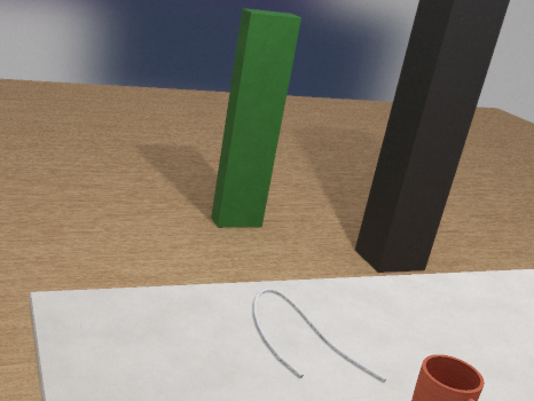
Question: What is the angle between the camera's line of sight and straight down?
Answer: 68 degrees

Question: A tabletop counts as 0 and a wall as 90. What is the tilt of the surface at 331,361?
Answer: 0 degrees

